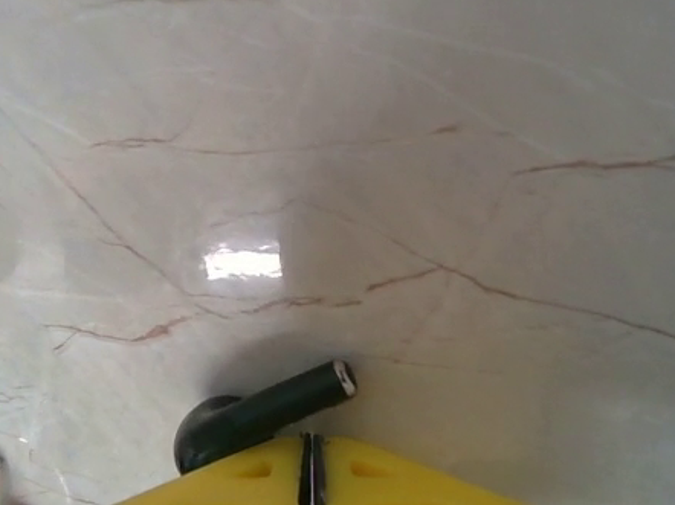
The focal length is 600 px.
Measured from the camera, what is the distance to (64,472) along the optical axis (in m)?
0.124

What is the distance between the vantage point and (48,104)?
0.076 metres

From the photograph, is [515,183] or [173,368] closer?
[515,183]

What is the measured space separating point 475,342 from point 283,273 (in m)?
0.026

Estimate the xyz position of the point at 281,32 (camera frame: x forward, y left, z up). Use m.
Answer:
(0.063, 0.006, 0.023)

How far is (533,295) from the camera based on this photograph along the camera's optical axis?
0.235 feet

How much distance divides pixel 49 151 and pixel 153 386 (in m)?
0.043

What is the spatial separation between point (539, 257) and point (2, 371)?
0.326 feet

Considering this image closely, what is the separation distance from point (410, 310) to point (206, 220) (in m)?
0.029

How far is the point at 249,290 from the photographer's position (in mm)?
83

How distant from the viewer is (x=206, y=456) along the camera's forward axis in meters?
0.089

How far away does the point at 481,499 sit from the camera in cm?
7.0

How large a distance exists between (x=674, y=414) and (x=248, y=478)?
5.3cm

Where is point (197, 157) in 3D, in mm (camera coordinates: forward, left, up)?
(74, 18, 12)

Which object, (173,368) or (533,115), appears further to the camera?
(173,368)

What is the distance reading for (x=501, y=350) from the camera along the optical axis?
7.7cm

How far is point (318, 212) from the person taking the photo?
74 mm

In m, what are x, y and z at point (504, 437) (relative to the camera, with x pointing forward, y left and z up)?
(0.084, -0.023, -0.025)

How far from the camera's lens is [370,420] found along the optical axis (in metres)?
0.090

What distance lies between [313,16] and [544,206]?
0.104 feet
